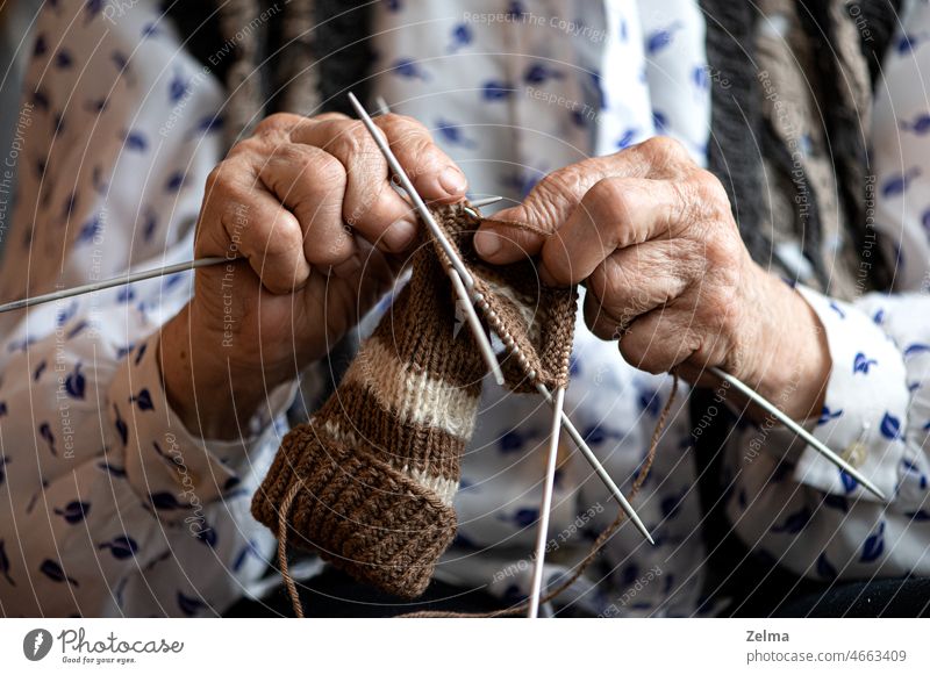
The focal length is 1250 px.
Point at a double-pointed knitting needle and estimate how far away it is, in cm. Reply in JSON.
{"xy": [471, 316], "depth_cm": 39.2}
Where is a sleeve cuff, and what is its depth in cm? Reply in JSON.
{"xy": [857, 402], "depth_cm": 48.6}
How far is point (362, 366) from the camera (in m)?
0.420
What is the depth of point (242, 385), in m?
0.459
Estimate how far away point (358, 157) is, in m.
0.411
